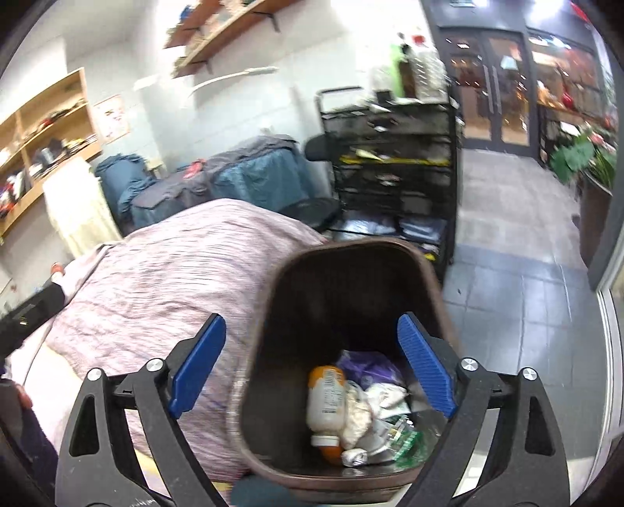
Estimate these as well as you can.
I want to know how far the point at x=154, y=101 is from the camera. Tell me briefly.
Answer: From the viewpoint of this photo, the point at x=154, y=101 is 187.4cm away.
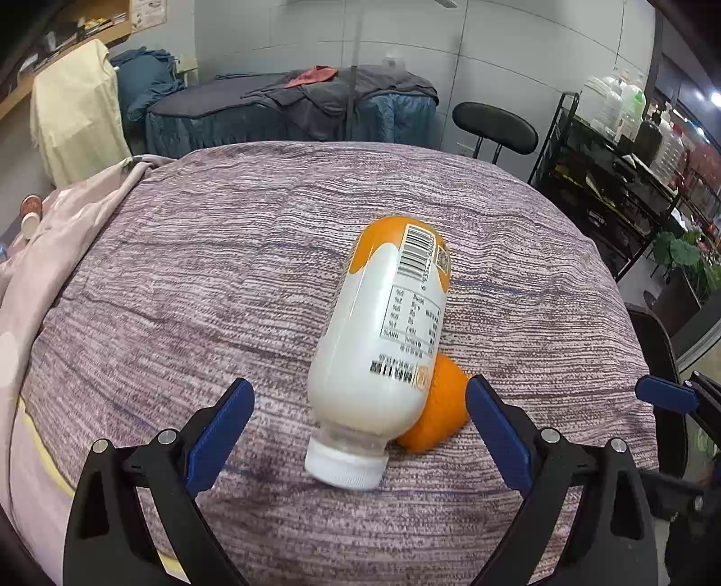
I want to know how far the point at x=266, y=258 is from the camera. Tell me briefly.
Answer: From the viewpoint of this photo, the point at x=266, y=258 is 20.2cm away.
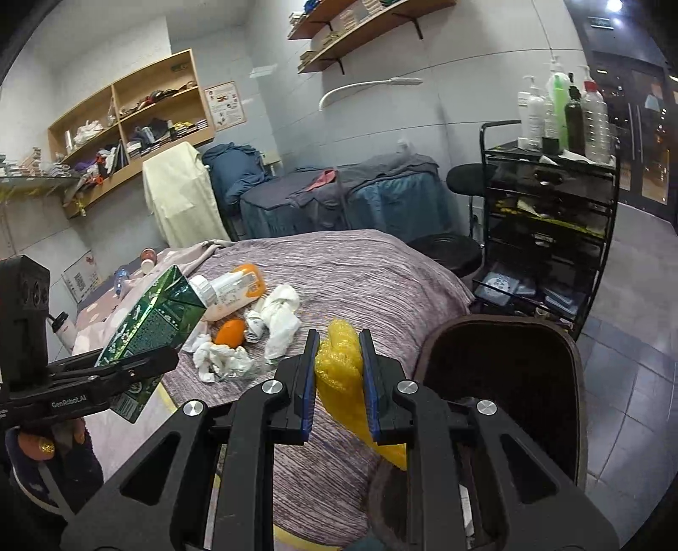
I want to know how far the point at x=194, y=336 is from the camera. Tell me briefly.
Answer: From the viewpoint of this photo, the point at x=194, y=336 is 34.3cm away.
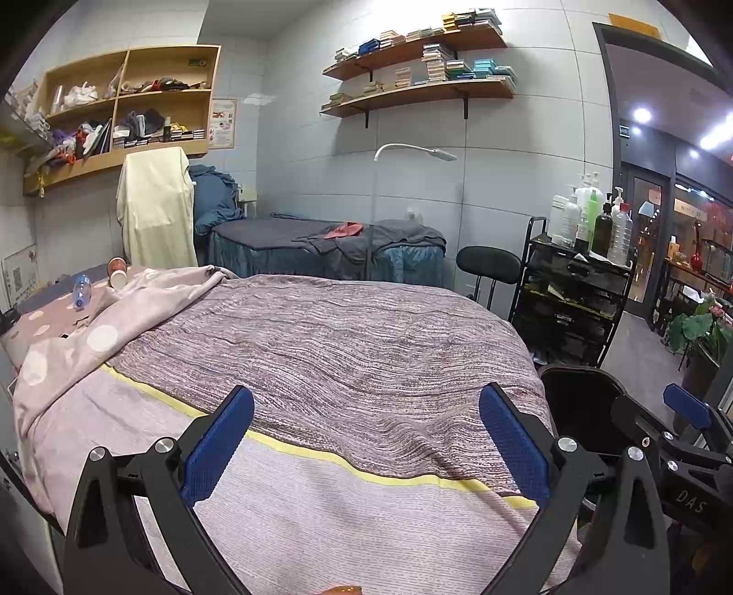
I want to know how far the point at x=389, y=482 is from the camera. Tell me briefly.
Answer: From the viewpoint of this photo, the point at x=389, y=482 is 18.9cm away.
